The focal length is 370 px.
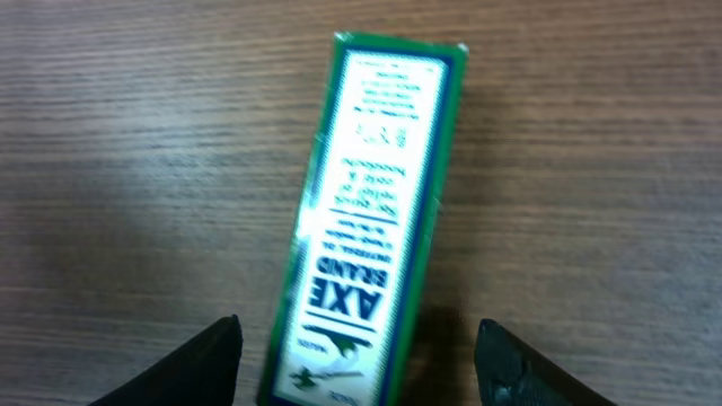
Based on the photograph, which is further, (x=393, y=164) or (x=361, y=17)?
(x=361, y=17)

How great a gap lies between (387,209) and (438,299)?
0.123 feet

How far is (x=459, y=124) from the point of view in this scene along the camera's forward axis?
0.11 m

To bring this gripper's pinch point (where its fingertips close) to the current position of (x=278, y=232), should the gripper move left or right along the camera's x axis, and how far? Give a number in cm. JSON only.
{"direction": "left", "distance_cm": 2.4}

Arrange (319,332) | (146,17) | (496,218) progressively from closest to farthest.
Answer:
(319,332) < (496,218) < (146,17)

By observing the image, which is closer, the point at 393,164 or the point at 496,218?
the point at 393,164

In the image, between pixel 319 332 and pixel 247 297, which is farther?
pixel 247 297

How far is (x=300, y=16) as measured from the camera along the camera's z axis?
0.395 feet

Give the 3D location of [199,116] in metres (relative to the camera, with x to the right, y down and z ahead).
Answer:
(-0.053, -0.029, 0.122)

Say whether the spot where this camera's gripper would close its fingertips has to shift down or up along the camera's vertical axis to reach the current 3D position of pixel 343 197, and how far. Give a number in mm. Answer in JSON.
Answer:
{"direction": "up", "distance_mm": 36}

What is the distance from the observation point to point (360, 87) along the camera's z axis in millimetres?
86

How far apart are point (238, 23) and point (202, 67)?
0.02 m

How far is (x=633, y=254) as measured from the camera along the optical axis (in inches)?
3.80

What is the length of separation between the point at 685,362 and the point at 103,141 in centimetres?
18.7

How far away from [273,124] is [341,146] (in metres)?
0.04

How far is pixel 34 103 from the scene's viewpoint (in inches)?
5.30

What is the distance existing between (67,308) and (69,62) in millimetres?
89

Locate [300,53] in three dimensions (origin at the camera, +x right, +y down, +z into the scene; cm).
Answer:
(-1.9, -4.8, 11.9)

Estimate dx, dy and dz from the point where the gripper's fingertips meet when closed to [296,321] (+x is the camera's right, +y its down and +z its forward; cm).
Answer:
(-1.4, -0.7, -1.1)

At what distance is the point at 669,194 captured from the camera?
9.7 centimetres

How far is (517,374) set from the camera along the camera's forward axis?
0.07 metres

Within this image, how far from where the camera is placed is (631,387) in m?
0.09

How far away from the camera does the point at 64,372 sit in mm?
120

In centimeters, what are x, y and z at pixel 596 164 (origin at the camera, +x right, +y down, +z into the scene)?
(6.6, -1.1, 10.0)

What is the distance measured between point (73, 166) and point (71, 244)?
2.8cm

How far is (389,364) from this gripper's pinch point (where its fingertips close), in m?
0.02

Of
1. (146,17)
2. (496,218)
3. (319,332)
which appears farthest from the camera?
(146,17)
